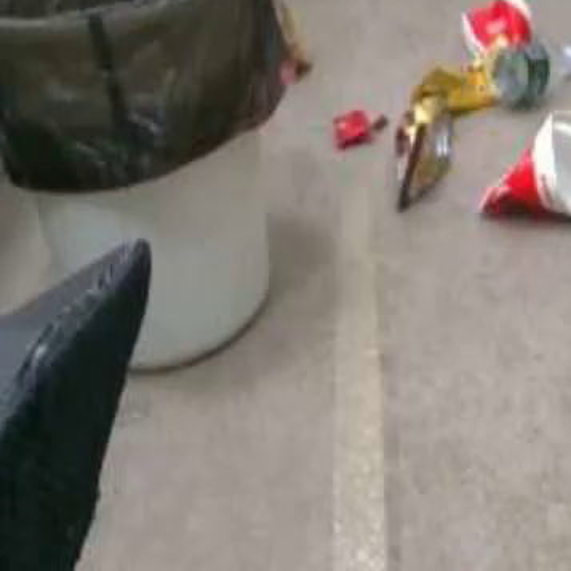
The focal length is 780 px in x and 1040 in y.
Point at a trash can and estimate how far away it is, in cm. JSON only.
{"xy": [125, 40], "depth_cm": 58.6}
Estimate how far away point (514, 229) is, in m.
0.844
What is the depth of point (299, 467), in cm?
61.5
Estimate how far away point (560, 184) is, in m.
0.819
